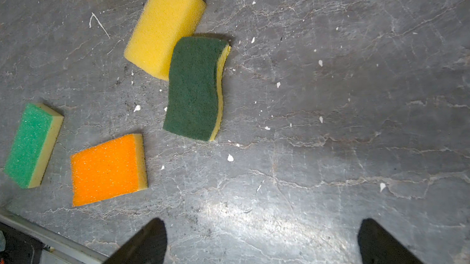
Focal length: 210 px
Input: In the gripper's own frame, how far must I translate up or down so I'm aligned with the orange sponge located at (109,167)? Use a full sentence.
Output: The gripper's vertical error to the orange sponge located at (109,167), expressed in its own frame, is 0.10m down.
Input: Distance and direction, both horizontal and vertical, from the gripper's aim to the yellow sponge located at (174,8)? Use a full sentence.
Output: The end effector points straight at the yellow sponge located at (174,8) after shifting 0.11m to the left and 0.07m up.
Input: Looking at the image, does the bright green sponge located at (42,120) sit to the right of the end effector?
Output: nope
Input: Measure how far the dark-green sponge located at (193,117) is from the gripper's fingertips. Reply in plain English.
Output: Straight-line range from the fingertips to the dark-green sponge located at (193,117): 0.17m.
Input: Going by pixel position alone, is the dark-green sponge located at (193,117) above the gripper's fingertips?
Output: Yep.
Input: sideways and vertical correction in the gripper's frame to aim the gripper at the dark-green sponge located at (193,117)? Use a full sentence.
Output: To line the gripper up with the dark-green sponge located at (193,117) in its own frame, it should move 0.08m to the left and 0.03m down.
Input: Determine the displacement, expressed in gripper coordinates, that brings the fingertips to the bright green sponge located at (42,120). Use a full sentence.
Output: In the end effector's own frame, reaching the bright green sponge located at (42,120) takes a move of 0.35m to the left, 0.08m down and 0.23m forward.
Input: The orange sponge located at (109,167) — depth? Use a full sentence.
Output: The z-distance from the camera to the orange sponge located at (109,167) is 0.28m.
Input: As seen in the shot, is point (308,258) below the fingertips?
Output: Yep.
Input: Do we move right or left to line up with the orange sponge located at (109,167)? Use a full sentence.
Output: The side of the gripper that the orange sponge located at (109,167) is on is the left.
